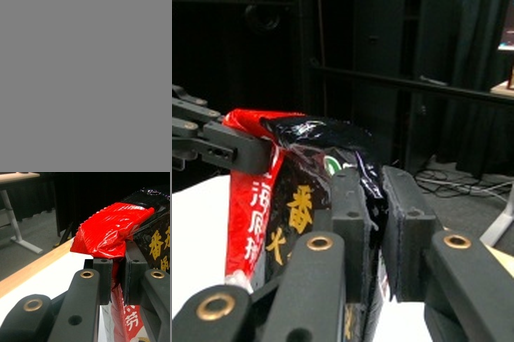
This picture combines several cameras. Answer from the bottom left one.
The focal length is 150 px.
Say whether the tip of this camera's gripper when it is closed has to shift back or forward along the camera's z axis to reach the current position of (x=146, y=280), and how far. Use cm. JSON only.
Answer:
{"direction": "back", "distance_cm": 3.8}

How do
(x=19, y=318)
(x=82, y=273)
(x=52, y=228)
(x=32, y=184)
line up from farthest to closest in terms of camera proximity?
(x=52, y=228)
(x=32, y=184)
(x=82, y=273)
(x=19, y=318)

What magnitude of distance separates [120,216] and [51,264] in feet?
1.290

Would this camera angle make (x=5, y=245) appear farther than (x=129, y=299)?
Yes

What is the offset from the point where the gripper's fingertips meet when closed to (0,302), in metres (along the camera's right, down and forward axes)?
(-0.206, 0.107, 0.262)

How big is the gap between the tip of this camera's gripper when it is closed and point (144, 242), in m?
0.031

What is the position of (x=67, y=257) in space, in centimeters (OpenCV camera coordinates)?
(-5.3, 0.3, 49.9)

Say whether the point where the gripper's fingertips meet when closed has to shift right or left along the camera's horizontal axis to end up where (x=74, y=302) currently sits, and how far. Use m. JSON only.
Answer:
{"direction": "left", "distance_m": 0.022}

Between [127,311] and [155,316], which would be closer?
[155,316]

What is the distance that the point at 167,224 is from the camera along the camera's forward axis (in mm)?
127

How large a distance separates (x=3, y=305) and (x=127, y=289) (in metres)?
0.356

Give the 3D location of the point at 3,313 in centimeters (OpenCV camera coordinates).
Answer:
(-16.9, 11.8, 34.5)

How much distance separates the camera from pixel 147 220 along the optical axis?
0.106 metres

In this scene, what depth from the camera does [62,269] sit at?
1.489 feet

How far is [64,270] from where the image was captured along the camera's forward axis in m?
0.447

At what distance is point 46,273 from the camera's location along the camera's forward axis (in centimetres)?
44.2

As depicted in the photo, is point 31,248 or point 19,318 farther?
point 31,248

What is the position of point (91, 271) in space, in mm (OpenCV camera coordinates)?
(3, 8, 80)

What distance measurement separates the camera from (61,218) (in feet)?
5.115

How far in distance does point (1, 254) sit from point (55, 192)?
862 mm

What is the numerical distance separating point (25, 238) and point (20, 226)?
0.352 meters

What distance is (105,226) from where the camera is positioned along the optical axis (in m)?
0.102

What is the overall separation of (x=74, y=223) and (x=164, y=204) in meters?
1.472

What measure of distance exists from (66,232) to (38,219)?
3.263 feet

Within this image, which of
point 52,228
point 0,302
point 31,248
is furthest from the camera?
point 52,228

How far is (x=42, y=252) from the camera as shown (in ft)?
5.515

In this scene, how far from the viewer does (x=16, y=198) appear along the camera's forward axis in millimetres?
2159
